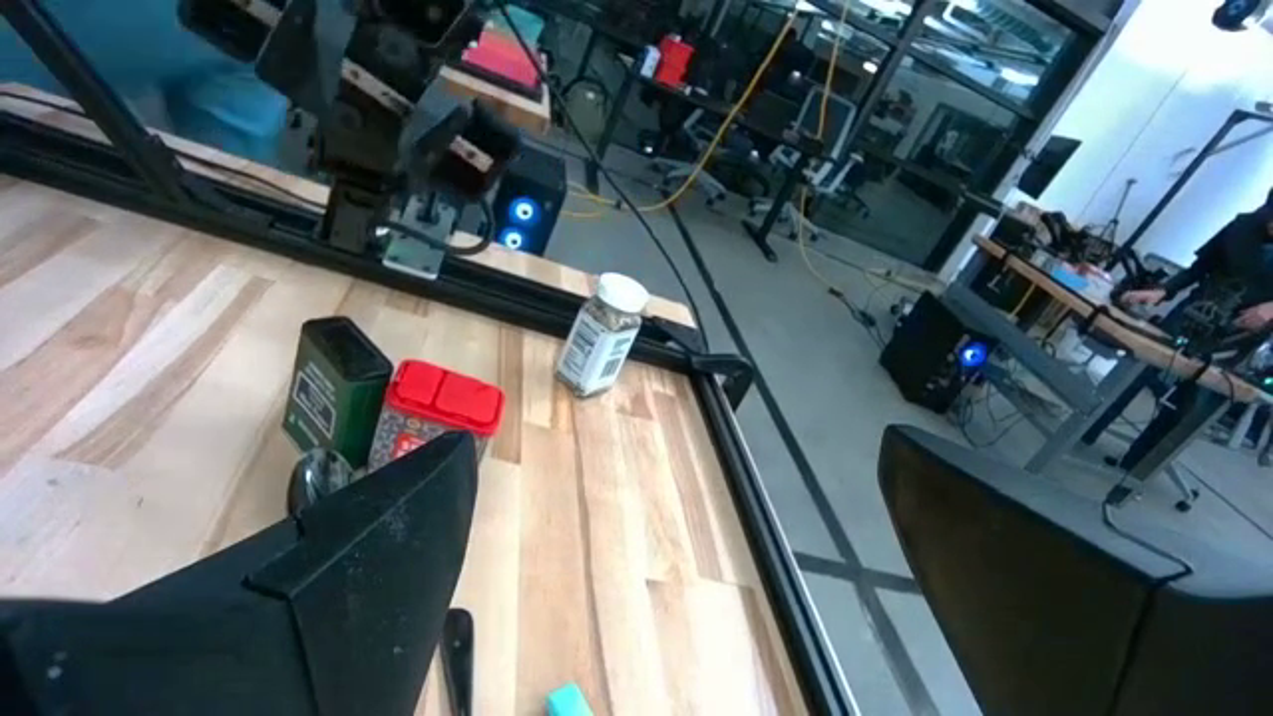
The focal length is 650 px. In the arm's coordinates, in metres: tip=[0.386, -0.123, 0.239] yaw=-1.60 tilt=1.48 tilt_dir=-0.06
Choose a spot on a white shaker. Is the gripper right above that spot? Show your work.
White shaker: pixel (601, 331)
Going straight down, the gripper lands: below the picture
Offset right in the picture ≈ 0.023 m
Offset up in the picture ≈ 0.416 m
Picture right, in the arm's axes = (cos(yaw), sin(yaw)) = (cos(-1.60), sin(-1.60)) = (-0.029, -1.000)
Picture up, in the arm's axes = (-sin(yaw), cos(yaw)) = (1.000, -0.029)
Move = offset right × picture right + offset up × picture up = 0.023 × (-0.029, -1.000) + 0.416 × (1.000, -0.029) = (0.415, -0.035) m
Target = tip + move = (0.386, -0.123) + (0.415, -0.035) = (0.801, -0.158) m
Distance to move = √(0.415² + (-0.035)²) = 0.416 m
Lined up (within 0.02 m)? 0.416 ≥ 0.02, so no
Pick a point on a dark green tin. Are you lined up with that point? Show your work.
Dark green tin: pixel (333, 388)
Going straight down, the gripper lands: below the picture
Offset right in the picture ≈ -0.128 m
Offset up in the picture ≈ 0.231 m
Picture right, in the arm's axes = (cos(yaw), sin(yaw)) = (cos(-1.60), sin(-1.60)) = (-0.029, -1.000)
Picture up, in the arm's axes = (-sin(yaw), cos(yaw)) = (1.000, -0.029)
Move = offset right × picture right + offset up × picture up = -0.128 × (-0.029, -1.000) + 0.231 × (1.000, -0.029) = (0.235, 0.121) m
Target = tip + move = (0.386, -0.123) + (0.235, 0.121) = (0.621, -0.002) m
Distance to move = √(0.235² + 0.121²) = 0.264 m
Lined up (within 0.02 m)? 0.264 ≥ 0.02, so no
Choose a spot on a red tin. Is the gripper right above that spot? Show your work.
Red tin: pixel (442, 400)
Going straight down, the gripper lands: below the picture
Offset right in the picture ≈ -0.067 m
Offset up in the picture ≈ 0.231 m
Picture right, in the arm's axes = (cos(yaw), sin(yaw)) = (cos(-1.60), sin(-1.60)) = (-0.029, -1.000)
Picture up, in the arm's axes = (-sin(yaw), cos(yaw)) = (1.000, -0.029)
Move = offset right × picture right + offset up × picture up = -0.067 × (-0.029, -1.000) + 0.231 × (1.000, -0.029) = (0.233, 0.060) m
Target = tip + move = (0.386, -0.123) + (0.233, 0.060) = (0.619, -0.063) m
Distance to move = √(0.233² + 0.060²) = 0.241 m
Lined up (within 0.02 m)? 0.241 ≥ 0.02, so no
